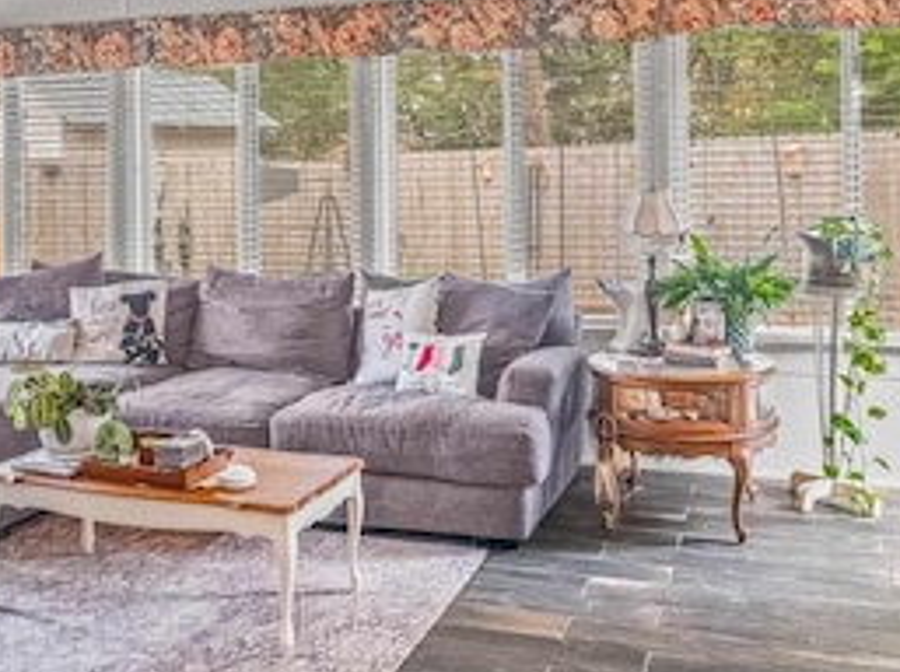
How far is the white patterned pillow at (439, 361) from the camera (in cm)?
422.7
